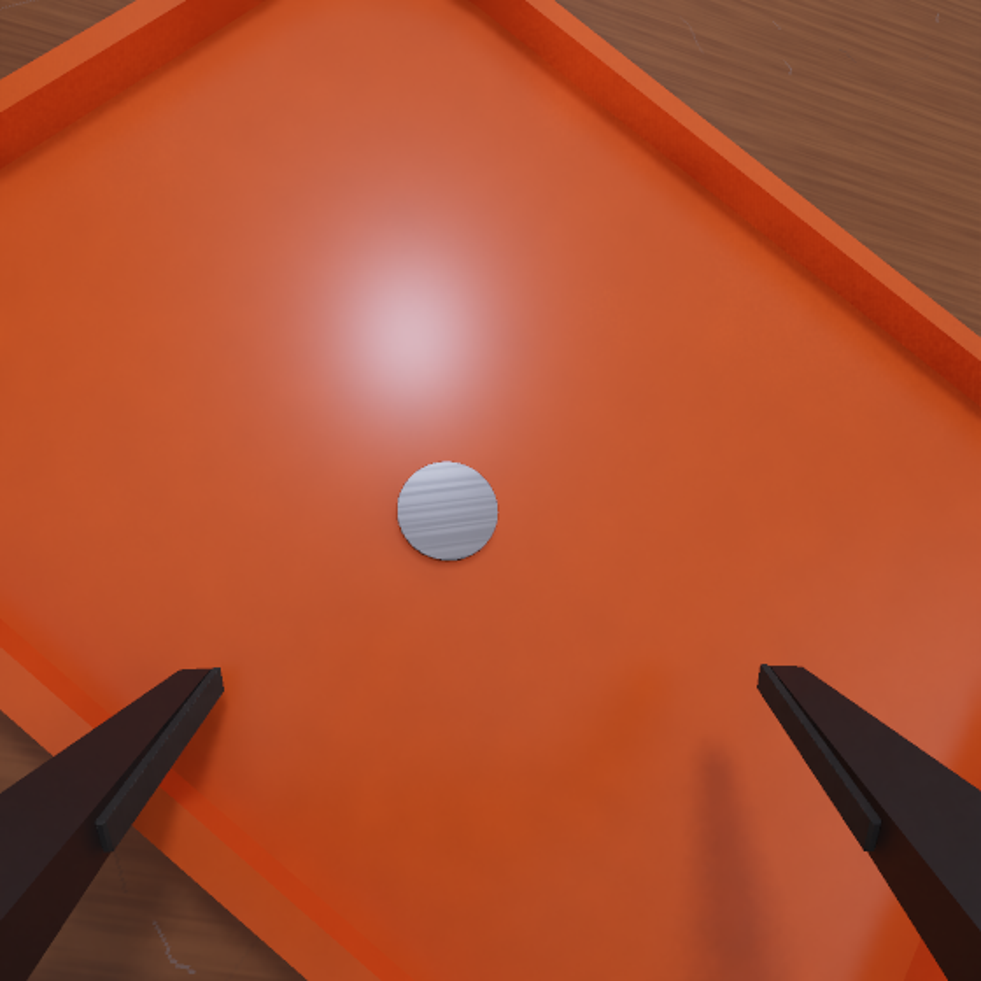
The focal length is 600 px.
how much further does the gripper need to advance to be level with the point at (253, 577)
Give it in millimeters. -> 17 mm
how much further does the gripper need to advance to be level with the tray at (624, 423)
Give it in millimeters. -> 55 mm
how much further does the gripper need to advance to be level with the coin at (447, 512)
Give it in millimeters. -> 31 mm
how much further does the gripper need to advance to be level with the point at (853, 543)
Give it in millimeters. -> 48 mm
